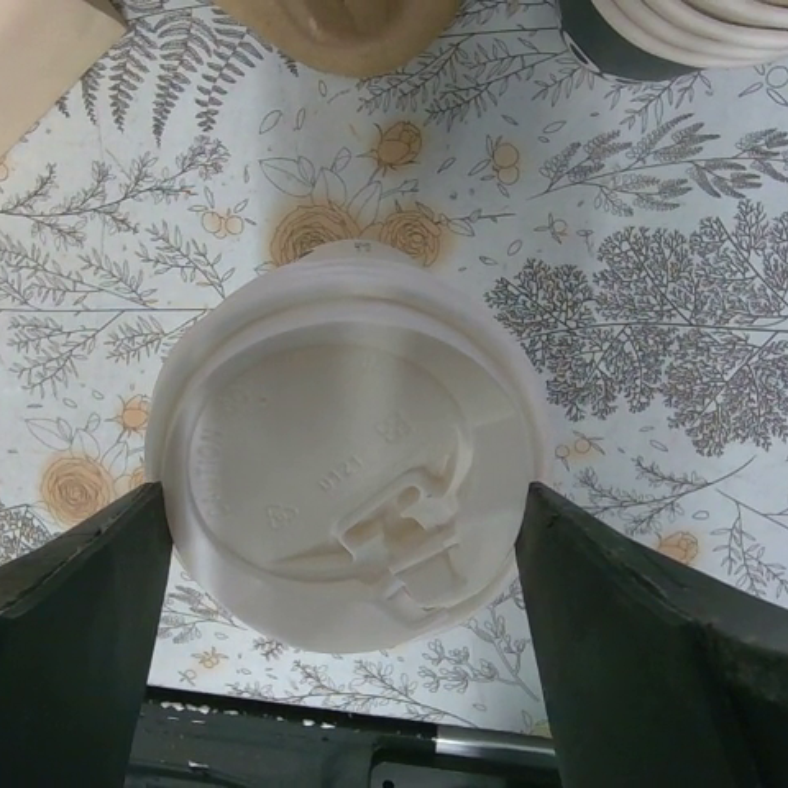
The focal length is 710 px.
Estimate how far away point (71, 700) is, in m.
0.095
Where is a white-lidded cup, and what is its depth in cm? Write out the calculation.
Position in the image: (350, 444)
Endpoints: (175, 541), (529, 364)
Apparent size = √((529 - 175)² + (541 - 364)²) = 396 px
Real size ≈ 7.9 cm
Distance from the camera = focal length × real size / apparent size = 710 × 7.9 / 396 = 14.2 cm
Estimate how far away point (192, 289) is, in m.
0.325
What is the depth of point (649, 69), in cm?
23.7
